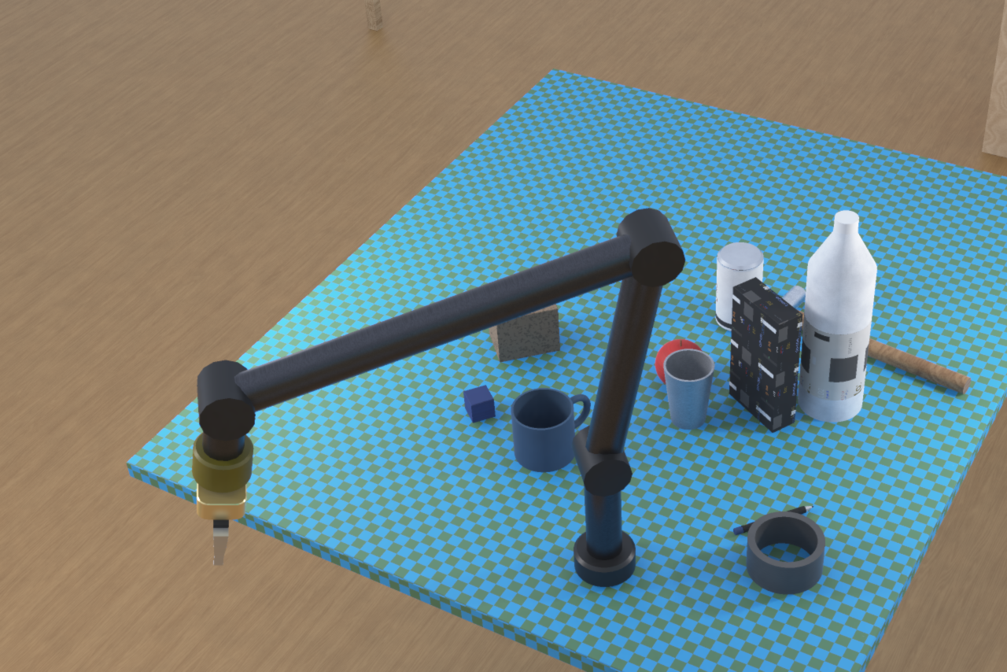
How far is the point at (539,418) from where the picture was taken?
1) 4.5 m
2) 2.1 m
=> 2
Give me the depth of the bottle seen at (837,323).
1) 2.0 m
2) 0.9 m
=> 1
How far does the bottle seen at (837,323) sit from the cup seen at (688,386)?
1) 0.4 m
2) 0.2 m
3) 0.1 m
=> 2
